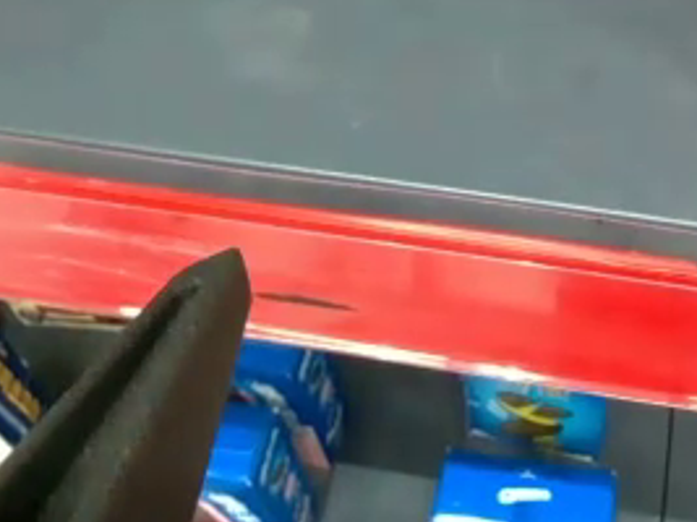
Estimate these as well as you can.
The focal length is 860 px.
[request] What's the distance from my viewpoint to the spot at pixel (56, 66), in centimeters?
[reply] It's roughly 27.7 cm from the lens.
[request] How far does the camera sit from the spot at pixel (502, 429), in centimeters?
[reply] I'd say 59.0 cm.
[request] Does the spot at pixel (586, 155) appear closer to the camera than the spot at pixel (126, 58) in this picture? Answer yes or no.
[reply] Yes.
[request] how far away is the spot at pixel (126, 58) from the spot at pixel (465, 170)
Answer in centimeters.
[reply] Looks like 11.2 cm.
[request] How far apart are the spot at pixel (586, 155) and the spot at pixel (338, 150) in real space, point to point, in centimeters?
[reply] Straight line: 6.8 cm.
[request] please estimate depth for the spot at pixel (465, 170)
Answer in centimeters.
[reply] Roughly 23.1 cm.
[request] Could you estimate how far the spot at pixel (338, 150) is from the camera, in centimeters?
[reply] The spot at pixel (338, 150) sits about 24.1 cm away.
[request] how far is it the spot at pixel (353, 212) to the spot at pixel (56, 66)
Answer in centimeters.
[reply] Just about 10.4 cm.
